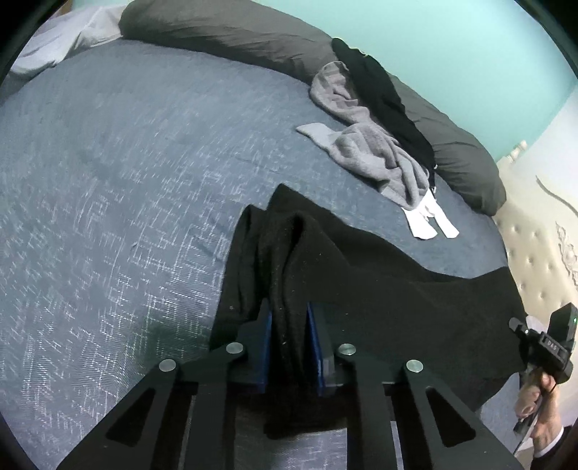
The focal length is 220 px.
| farther object (the blue bedspread located at (126, 180) | the point at (395, 132)) | The point at (395, 132) |
| the point at (391, 172) depth | 415 mm |
| depth at the point at (219, 97) | 315 mm |
| farther of the point at (431, 253) and the point at (183, 315) | The point at (431, 253) |
| camera-to-point at (381, 69) distance | 484 mm |
| the point at (150, 304) depth from viewpoint | 134 mm |
